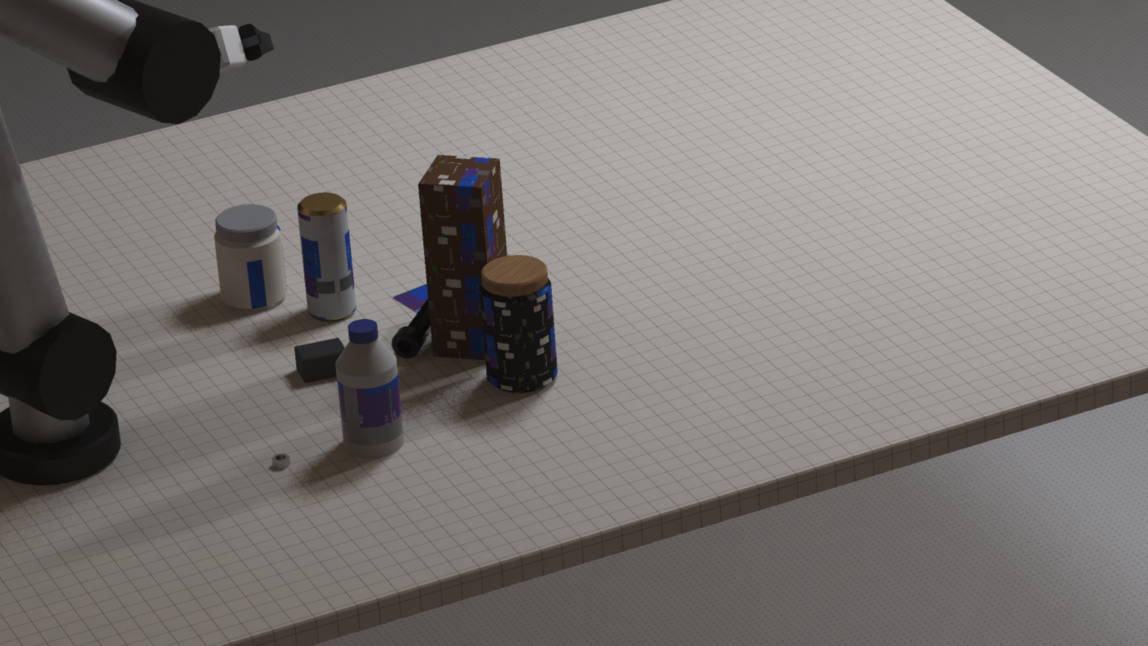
estimated depth of the bolt at (412, 334):
4.4 m.
dist pixel (210, 349) to the jar at (249, 257):
0.1 m.
camera depth of the can at (326, 257):
4.5 m.
estimated depth of the jar at (249, 257):
4.5 m.
